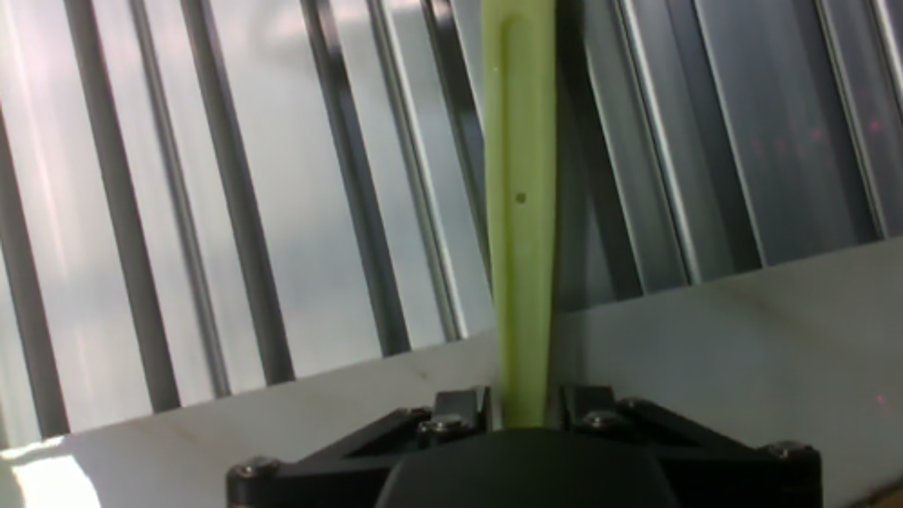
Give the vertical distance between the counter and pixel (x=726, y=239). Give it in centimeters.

Its height is 0.0 centimeters.

